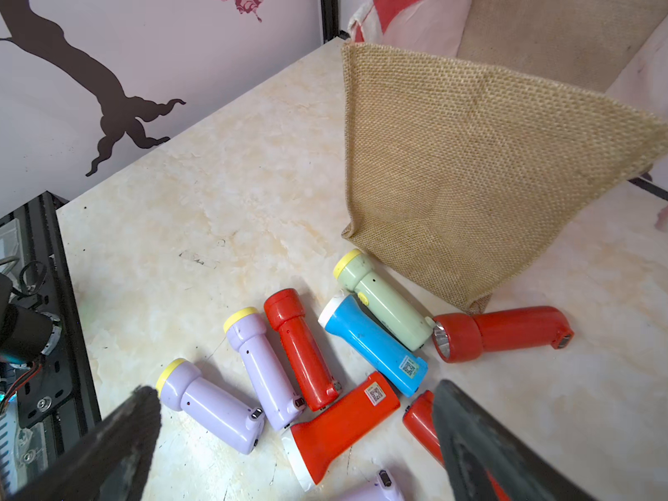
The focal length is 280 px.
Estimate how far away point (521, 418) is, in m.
0.273
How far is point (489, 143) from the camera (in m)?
0.189
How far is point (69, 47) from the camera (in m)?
0.462
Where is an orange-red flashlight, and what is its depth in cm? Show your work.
Pixel: (339, 417)
Opposite edges: (290, 464), (396, 394)
Size in the image = sqrt((396 - 290)**2 + (464 - 394)**2) = 127 px
Actual size ~ 11.5 cm
Distance = focal length * actual size / size in the image = 280 * 11.5 / 127 = 25.4 cm
